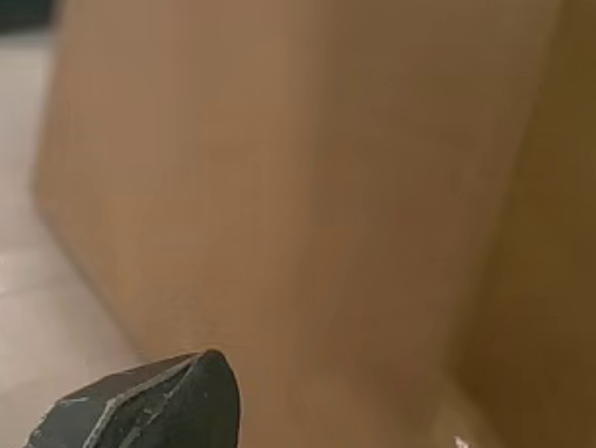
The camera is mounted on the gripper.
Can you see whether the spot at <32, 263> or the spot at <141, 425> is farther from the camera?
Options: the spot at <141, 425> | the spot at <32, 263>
the spot at <32, 263>
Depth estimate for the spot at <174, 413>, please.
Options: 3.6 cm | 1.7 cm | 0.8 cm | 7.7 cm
7.7 cm
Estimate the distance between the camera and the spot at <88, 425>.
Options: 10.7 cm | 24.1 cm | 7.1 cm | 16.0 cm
7.1 cm
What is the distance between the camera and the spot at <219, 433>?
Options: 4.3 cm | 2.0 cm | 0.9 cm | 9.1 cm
9.1 cm
